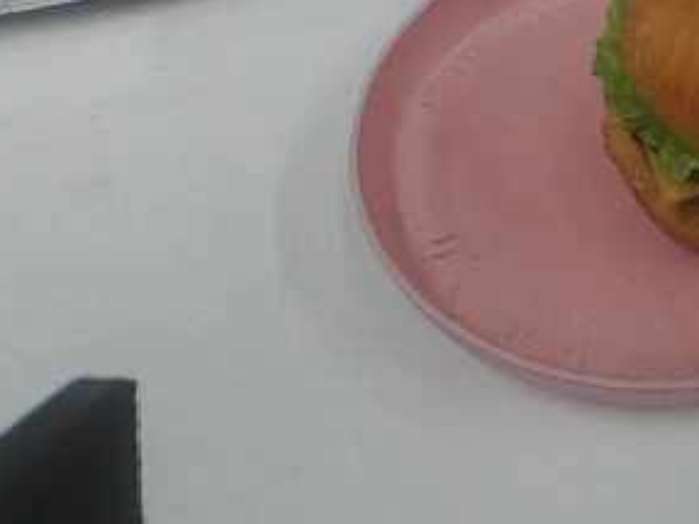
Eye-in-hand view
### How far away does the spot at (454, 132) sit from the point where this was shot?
Close to 17.9 in.

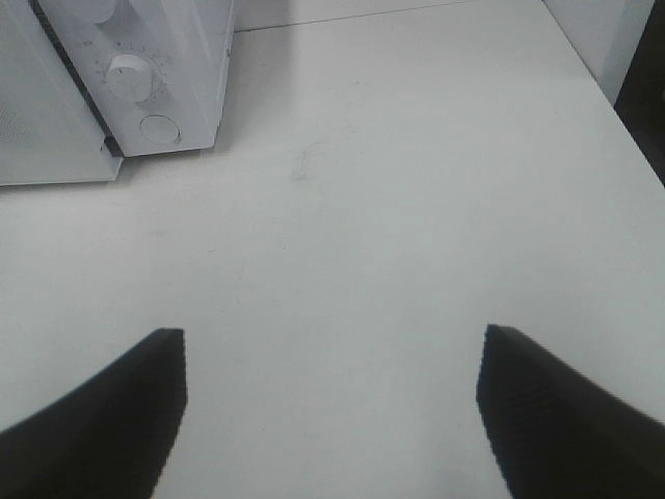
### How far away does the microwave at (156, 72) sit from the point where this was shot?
Close to 17.6 in.

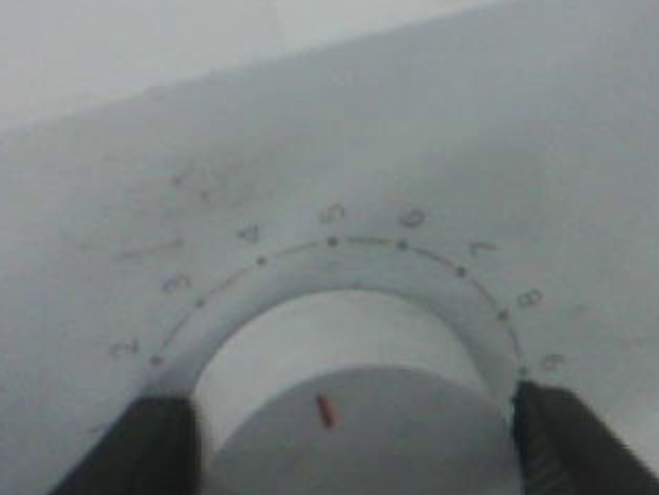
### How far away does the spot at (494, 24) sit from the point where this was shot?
Close to 4.5 in.

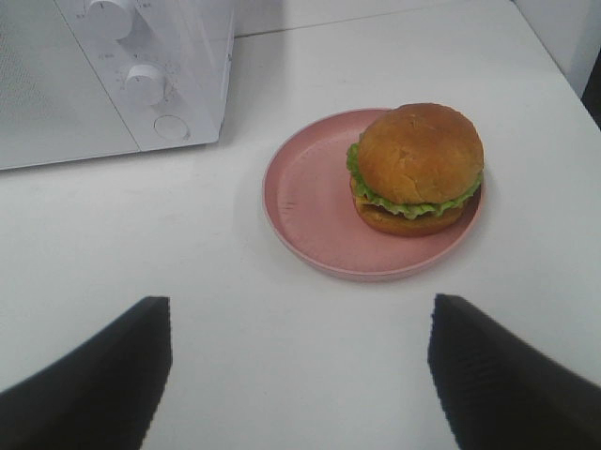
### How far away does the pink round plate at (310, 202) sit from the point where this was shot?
Close to 18.4 in.

